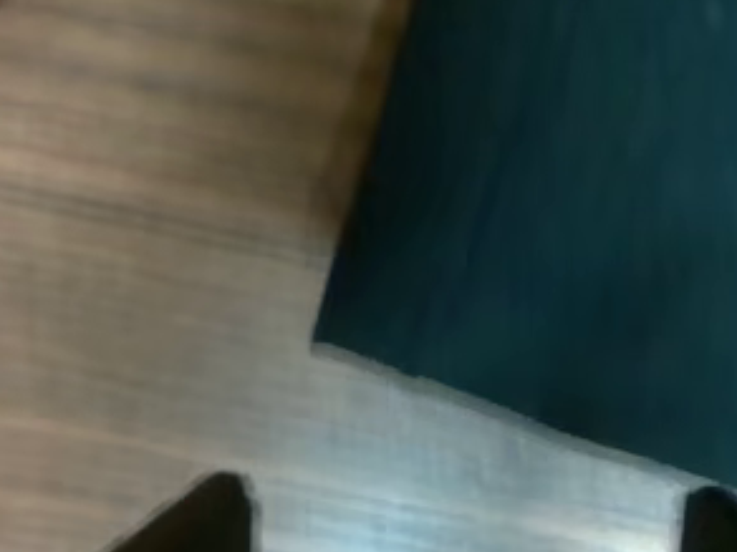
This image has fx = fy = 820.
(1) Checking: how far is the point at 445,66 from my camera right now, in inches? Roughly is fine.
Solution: 5 in.
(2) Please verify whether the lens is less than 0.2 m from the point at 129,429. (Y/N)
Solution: Y.
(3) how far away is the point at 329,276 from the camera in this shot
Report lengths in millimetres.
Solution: 136 mm.
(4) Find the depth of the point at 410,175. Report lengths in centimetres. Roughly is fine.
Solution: 13 cm.
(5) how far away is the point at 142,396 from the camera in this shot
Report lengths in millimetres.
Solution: 147 mm.
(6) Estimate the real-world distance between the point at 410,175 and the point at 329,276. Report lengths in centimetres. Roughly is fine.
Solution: 2 cm.
